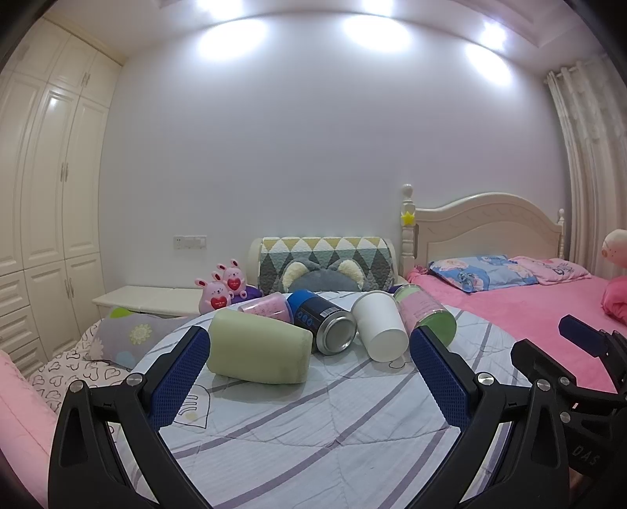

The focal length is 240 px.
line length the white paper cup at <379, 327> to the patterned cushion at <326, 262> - 35.0 in
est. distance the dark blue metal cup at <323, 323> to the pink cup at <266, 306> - 3.8 in
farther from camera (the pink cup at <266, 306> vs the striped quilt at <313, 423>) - The pink cup
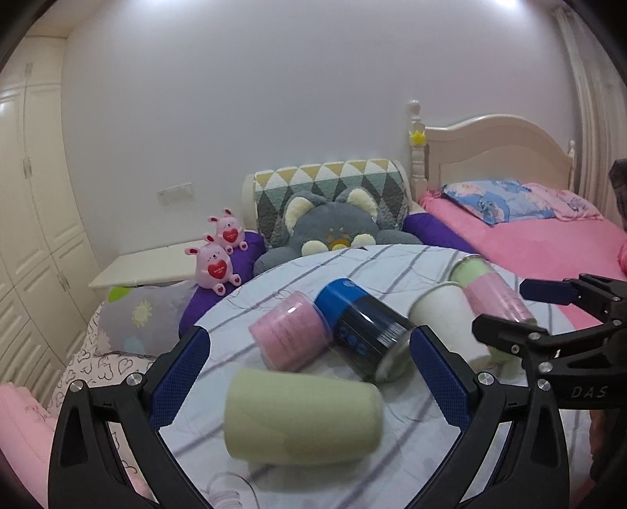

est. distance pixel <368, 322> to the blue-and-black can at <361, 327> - 0.3 in
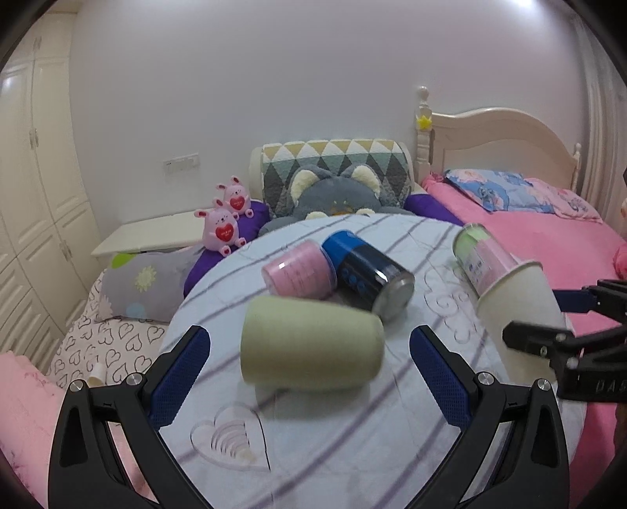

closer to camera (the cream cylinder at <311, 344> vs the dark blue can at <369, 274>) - The cream cylinder
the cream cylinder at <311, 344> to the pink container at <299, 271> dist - 4.3 in
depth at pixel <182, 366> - 3.1 in
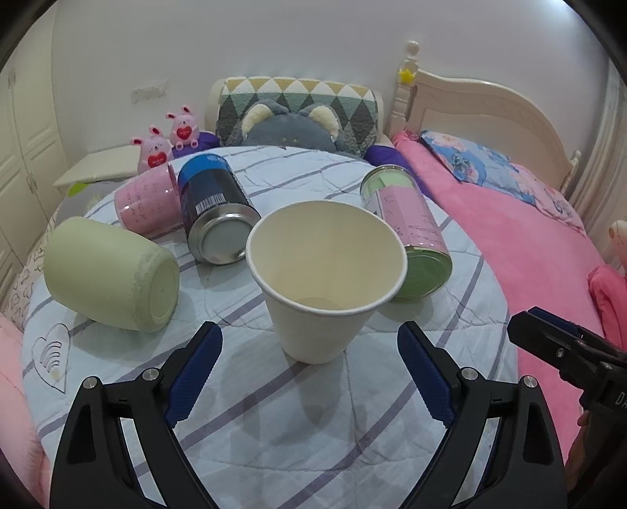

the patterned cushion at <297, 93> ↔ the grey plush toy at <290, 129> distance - 8.8 in
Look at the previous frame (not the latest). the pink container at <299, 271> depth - 10.3 in
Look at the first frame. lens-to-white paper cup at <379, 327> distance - 10.8 in
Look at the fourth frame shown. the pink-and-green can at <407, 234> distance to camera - 6.4 in
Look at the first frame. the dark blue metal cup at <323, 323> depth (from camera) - 11.5 in
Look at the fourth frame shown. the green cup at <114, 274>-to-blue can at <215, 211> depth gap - 2.2 in
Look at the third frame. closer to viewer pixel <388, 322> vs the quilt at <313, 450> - The quilt at <313, 450>
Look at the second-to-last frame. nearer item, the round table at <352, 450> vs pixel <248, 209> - The round table at <352, 450>
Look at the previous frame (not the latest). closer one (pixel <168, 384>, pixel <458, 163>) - Pixel <168, 384>
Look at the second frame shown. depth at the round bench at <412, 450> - 5.4 in
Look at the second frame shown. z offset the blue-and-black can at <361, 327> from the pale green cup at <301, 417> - 3.3 in
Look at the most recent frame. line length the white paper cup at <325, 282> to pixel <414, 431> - 4.8 in
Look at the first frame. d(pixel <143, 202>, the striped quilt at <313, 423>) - 68.0 in
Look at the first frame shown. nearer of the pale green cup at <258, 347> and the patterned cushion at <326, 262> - The pale green cup
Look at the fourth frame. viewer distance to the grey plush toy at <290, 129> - 30.1 in
